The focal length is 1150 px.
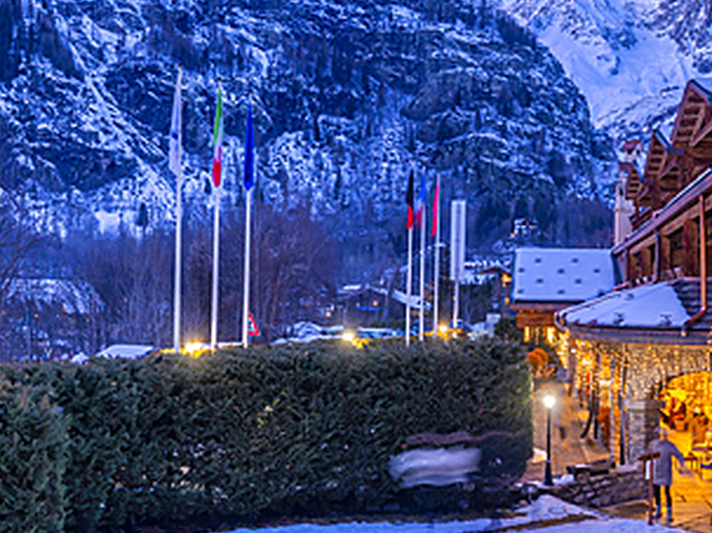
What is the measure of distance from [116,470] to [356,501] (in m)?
4.70

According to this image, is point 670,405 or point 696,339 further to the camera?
point 670,405

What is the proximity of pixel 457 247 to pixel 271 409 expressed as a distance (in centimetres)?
2430

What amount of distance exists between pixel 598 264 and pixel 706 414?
2146 centimetres

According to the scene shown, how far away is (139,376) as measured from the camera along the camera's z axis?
68.0 feet

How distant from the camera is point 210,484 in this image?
21656mm

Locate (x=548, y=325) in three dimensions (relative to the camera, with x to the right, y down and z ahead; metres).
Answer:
(8.59, 2.61, 50.46)

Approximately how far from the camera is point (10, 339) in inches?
2814

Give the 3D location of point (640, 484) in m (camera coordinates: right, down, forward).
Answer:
(6.06, 4.65, 24.18)

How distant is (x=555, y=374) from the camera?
49.4 meters

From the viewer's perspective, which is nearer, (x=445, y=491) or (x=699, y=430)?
(x=445, y=491)

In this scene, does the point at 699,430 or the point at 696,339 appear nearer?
the point at 696,339

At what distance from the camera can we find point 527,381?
24.2 m

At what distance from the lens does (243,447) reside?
21786 mm

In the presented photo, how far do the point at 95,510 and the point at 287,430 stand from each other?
3.95 m

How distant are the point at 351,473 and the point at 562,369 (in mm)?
29721

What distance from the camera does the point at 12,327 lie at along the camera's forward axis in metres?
75.2

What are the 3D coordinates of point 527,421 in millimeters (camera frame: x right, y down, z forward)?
(3644, 3233, 24114)

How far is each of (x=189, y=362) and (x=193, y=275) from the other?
54472 mm

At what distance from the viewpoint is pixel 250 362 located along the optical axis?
71.6 feet

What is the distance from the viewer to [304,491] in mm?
22297
